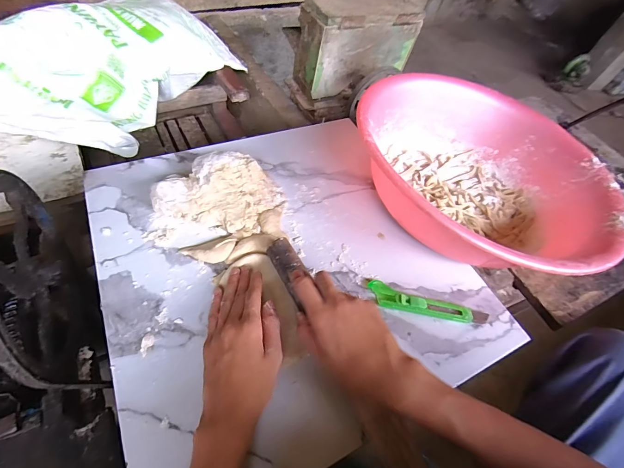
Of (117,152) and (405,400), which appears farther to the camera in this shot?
(117,152)

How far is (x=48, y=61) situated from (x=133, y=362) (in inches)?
31.26

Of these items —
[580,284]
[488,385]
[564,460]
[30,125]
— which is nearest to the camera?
[564,460]

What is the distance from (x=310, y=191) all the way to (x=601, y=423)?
47.0cm

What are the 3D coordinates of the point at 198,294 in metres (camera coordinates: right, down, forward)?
(-0.145, 0.077, 0.408)

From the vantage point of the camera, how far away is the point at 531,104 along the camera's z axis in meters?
0.89

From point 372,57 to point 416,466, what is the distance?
1.01m

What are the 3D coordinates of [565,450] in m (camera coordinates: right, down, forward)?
(0.227, 0.195, 0.303)

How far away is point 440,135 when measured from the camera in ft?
2.20

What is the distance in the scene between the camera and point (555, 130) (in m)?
0.60

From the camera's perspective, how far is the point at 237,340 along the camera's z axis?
33.4 cm

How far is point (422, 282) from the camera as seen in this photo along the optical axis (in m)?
0.47

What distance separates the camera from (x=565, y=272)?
385 mm

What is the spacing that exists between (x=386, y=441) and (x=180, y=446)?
0.21m

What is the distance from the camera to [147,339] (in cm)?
36.7

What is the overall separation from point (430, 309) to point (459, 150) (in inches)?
15.18

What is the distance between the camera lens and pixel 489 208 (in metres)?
0.58

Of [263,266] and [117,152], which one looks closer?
[263,266]

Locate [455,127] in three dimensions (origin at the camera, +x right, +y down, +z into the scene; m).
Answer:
(0.295, -0.219, 0.667)

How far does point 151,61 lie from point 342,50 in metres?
0.51

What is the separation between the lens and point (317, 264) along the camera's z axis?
458mm

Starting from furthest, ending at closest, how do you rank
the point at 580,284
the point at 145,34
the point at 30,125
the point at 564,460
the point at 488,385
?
the point at 488,385 → the point at 145,34 → the point at 30,125 → the point at 580,284 → the point at 564,460

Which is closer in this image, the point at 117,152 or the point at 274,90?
the point at 117,152
